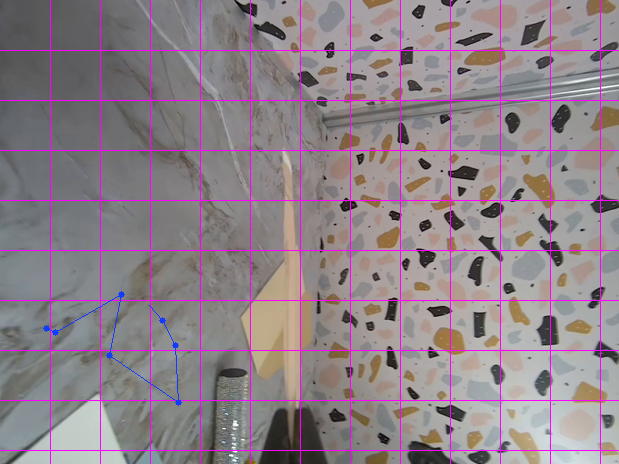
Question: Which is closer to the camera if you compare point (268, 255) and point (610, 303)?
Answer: Point (268, 255).

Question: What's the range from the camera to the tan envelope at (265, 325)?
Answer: 518 mm.

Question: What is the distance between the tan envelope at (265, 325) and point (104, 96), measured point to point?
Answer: 375 mm.

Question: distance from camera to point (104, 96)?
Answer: 262 mm.

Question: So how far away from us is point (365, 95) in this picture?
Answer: 718 mm.

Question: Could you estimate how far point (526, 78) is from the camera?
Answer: 647 mm.

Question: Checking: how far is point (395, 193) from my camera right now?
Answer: 763 mm.

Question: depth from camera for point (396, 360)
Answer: 738 mm.

